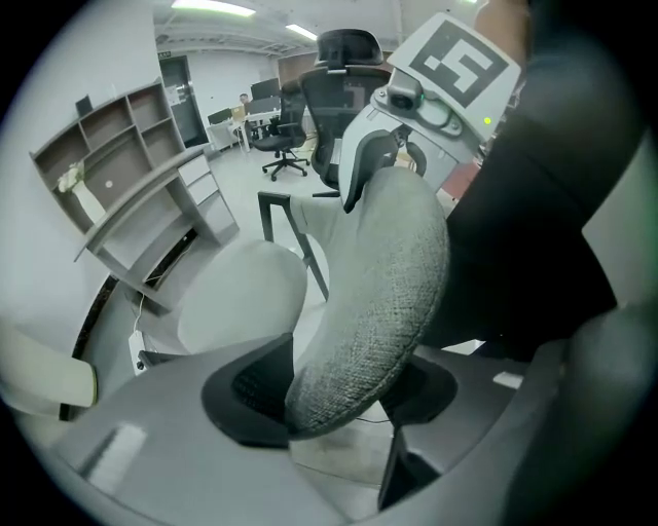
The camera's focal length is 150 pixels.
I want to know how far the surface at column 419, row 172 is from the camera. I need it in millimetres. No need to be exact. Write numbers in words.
one hundred twenty-one millimetres
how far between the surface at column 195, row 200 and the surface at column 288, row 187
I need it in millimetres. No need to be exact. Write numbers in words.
nine hundred sixty-six millimetres
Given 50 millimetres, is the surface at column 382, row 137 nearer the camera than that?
no
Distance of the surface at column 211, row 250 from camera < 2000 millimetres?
yes
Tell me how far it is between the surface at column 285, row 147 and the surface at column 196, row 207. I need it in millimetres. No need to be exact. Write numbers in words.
one thousand ninety-six millimetres
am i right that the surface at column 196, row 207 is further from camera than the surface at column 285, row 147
no
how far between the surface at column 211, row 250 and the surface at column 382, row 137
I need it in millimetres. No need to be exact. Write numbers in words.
one thousand one hundred seventy-eight millimetres
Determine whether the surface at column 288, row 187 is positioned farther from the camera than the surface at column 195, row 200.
yes
